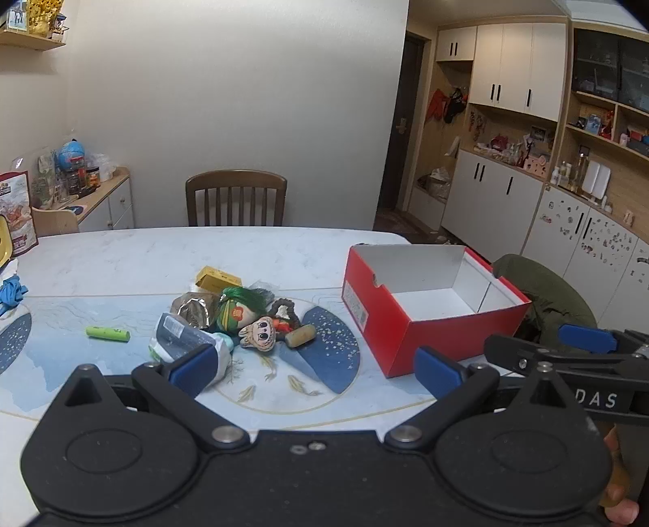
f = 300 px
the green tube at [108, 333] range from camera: 15 inches.
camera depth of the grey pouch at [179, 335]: 14 inches.
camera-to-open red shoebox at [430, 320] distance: 14 inches.
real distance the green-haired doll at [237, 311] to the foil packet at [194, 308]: 3 inches.
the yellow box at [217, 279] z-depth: 19 inches.
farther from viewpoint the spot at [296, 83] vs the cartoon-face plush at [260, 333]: The spot at [296, 83].
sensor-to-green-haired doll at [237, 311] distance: 18 inches.
